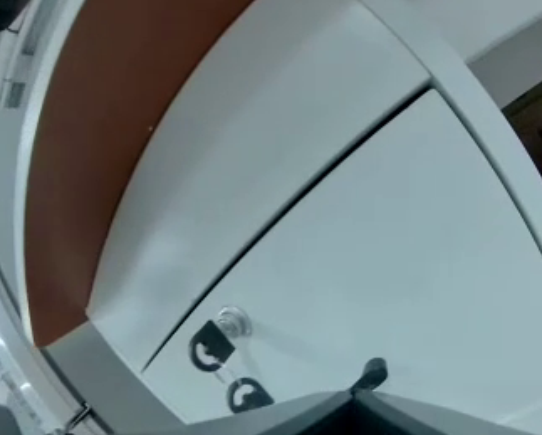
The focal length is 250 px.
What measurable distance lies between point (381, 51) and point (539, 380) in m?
0.17

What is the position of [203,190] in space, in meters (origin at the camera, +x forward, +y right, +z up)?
(0.130, -0.032, 0.013)

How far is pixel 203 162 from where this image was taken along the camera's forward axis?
0.13 m

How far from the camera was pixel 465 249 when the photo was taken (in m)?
0.08

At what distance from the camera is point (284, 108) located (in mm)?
106

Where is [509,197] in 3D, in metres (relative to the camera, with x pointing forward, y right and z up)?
(0.070, 0.087, 0.012)

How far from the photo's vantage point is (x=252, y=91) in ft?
0.36

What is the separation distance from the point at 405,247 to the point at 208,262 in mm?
99

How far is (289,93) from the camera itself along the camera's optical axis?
10.4cm

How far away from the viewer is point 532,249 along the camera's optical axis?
6.6cm

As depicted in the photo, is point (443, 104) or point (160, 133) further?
point (160, 133)

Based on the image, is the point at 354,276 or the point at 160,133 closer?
the point at 354,276

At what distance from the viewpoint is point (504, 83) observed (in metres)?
0.40

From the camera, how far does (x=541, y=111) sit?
0.36 meters

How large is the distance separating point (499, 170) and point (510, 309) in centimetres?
6.2

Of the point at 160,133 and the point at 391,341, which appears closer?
the point at 391,341

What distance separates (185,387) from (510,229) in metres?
0.24

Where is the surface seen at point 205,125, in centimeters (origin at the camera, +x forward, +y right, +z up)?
(12.3, -3.1, 4.2)

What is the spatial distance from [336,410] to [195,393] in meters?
0.15

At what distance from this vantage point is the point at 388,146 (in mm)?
90
